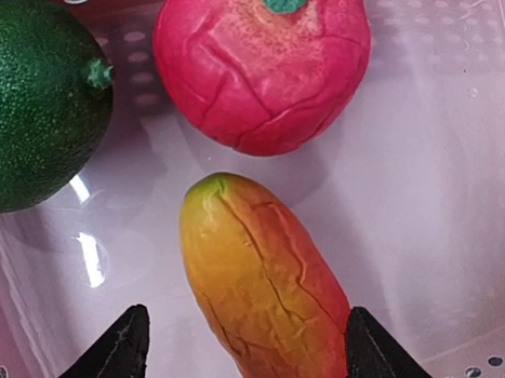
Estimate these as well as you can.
Where do I need to move, side to side and up and down, to be pointing at the green fruit at pixel (12, 79)? Report lengths in cm. Return JSON. Count left and up as positive.
Answer:
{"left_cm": 5.5, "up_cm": 6.8}
Where do I need to move, side to side and up and down, to be pointing at the red round fruit at pixel (262, 46)? Report lengths in cm. Return JSON. Use signs: + is left and up.
Answer:
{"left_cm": -0.3, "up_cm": 7.1}
Need the left-right offset of the pink basket at pixel (447, 198) wrt the fingertips. Report lengths in cm. Return JSON. Count left as positive.
Answer:
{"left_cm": -9.1}
